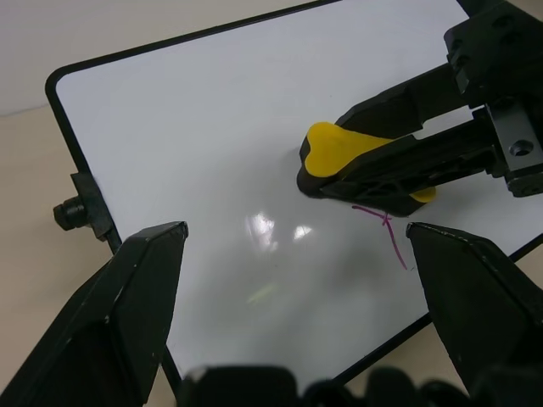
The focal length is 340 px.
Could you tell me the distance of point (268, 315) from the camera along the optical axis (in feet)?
0.481

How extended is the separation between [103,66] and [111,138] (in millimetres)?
41

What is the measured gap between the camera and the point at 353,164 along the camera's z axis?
0.146 m

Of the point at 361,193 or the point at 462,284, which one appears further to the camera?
the point at 361,193

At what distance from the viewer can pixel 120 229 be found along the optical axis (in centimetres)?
14.3

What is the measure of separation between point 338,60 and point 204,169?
0.113m

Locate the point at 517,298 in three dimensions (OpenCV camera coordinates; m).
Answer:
(0.047, 0.018, 0.063)

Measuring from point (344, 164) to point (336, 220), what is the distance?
0.031 meters

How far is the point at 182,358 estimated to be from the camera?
0.128 m

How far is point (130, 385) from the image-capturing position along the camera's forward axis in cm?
6.6

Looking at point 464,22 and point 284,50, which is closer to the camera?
point 464,22

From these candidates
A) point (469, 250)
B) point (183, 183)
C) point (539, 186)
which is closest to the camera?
point (469, 250)

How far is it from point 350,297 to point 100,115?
14.6 cm

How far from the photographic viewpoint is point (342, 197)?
0.170 meters

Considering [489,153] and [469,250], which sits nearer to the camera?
[469,250]

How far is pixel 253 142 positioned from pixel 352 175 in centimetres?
5.9

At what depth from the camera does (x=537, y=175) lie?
4.24 inches

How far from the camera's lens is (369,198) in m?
0.164

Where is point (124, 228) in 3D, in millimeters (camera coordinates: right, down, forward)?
(-63, 10, 143)

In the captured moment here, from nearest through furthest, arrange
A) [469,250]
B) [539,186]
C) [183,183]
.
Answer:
[469,250] < [539,186] < [183,183]

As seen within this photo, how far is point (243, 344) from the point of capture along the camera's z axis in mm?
139

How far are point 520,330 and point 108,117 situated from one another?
16.8 centimetres

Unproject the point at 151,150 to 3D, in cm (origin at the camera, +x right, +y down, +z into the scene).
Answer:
(-5.6, -2.6, 15.7)
